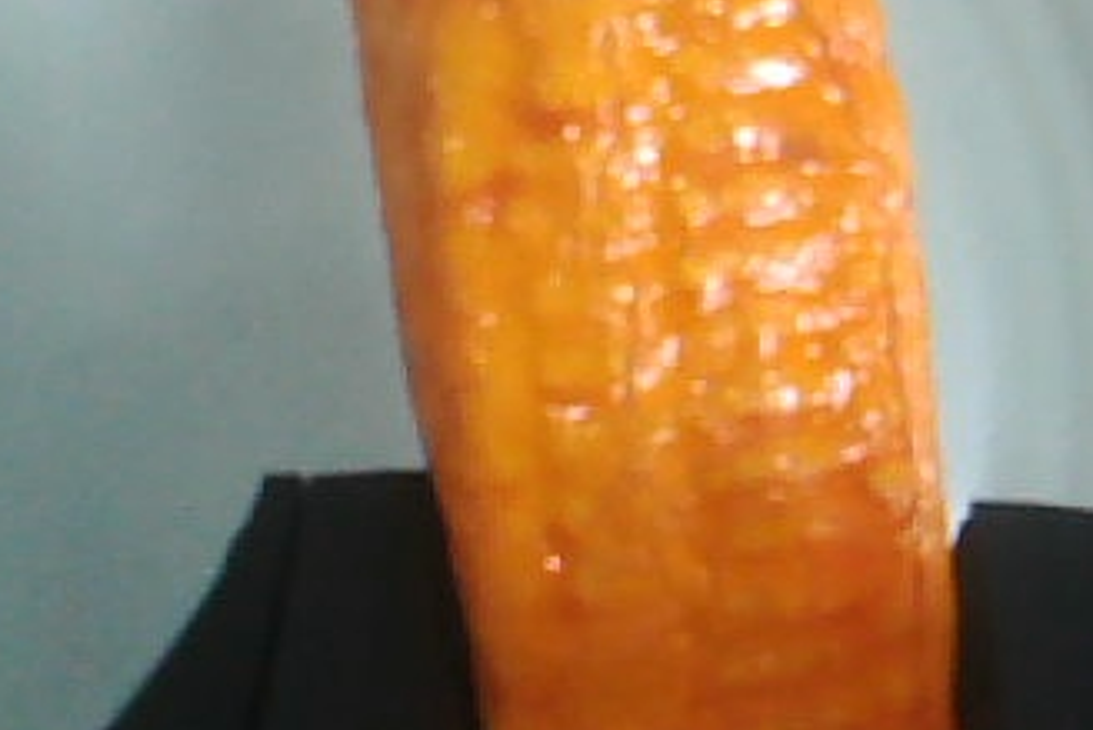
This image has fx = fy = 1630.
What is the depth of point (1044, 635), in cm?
9.8
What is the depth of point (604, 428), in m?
0.090
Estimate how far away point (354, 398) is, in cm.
16.3
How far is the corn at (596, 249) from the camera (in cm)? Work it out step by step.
Real span ≈ 3.1 cm
Edges: (396, 272), (912, 213)
Apparent span = sqrt((912 - 396)^2 + (272 - 213)^2) = 519 px
Distance = focal length * real span / apparent span = 1630 * 3.1 / 519 = 9.7 cm
